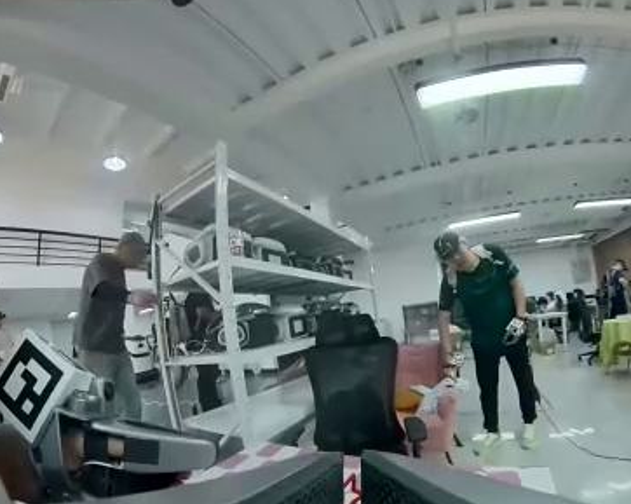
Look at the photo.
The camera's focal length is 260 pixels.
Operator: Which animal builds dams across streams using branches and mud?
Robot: The beaver
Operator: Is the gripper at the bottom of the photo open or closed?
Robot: The gripper looks closed, or very nearly so, with only a thin gap between its jaws.
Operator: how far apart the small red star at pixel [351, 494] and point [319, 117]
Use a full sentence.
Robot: The 3D distance between the small red star at pixel [351, 494] and point [319, 117] comes to 2.75 m.
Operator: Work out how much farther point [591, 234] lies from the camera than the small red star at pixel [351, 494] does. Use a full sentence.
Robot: Along the depth axis, point [591, 234] lies beyond the small red star at pixel [351, 494] by 3.76 m.
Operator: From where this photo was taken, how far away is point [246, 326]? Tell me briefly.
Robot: The range from the camera to point [246, 326] is 1.33 m.
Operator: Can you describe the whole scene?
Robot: A bright hall with a curved white ceiling and long lights holds a tall metal shelf stacked with equipment. A person in a cap and dark green shirt stands on the right by a pinkish-red seat, while another person stands to the left of the shelf. A black office chair is in the middle, and more people and tables are in the background.
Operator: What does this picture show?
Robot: It shows a large indoor workspace with a metal shelving unit, a black office chair and several people, seen from behind a gripper.
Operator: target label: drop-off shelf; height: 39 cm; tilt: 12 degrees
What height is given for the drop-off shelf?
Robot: The height given is 39 cm.
